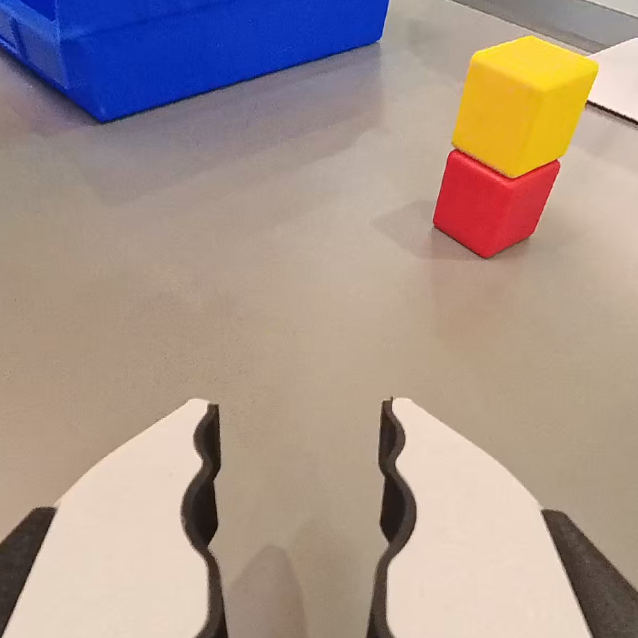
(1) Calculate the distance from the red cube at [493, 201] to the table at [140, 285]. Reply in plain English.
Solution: A string stretched from the red cube at [493, 201] to the table at [140, 285] would measure 7.0 inches.
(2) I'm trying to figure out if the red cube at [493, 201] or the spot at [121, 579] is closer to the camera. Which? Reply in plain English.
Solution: The red cube at [493, 201] and the spot at [121, 579] differ in depth, and the closer of them is the spot at [121, 579].
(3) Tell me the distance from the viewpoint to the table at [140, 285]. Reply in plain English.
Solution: The depth of the table at [140, 285] is 11.2 inches.
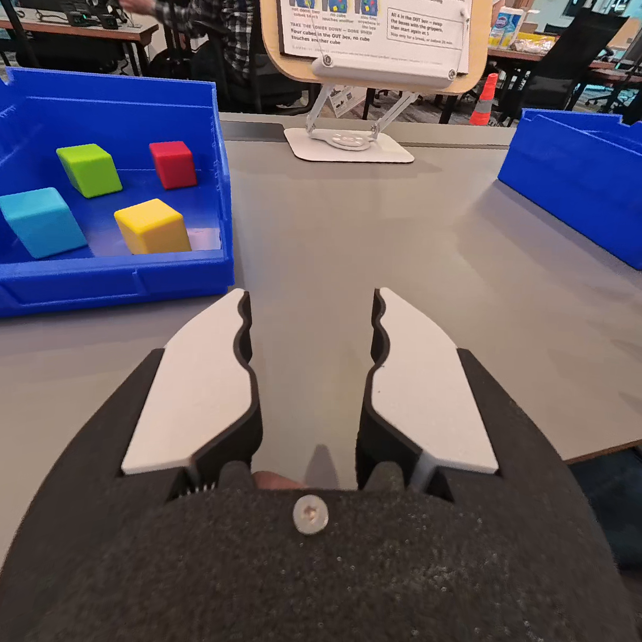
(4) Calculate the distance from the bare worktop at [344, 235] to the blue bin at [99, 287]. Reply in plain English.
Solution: A string stretched from the bare worktop at [344, 235] to the blue bin at [99, 287] would measure 9.5 inches.
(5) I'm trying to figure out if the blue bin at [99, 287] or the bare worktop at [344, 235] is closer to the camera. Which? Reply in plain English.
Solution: The blue bin at [99, 287] and the bare worktop at [344, 235] differ in depth, and the closer of them is the blue bin.
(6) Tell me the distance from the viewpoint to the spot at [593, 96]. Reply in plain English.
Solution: The depth of the spot at [593, 96] is 195.6 inches.
